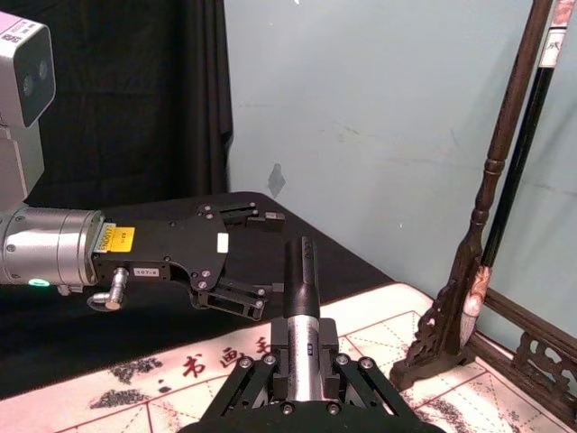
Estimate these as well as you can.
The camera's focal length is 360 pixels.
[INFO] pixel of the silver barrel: (306,357)
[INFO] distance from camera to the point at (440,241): 16.7 in.
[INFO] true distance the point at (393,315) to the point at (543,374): 6.7 in.
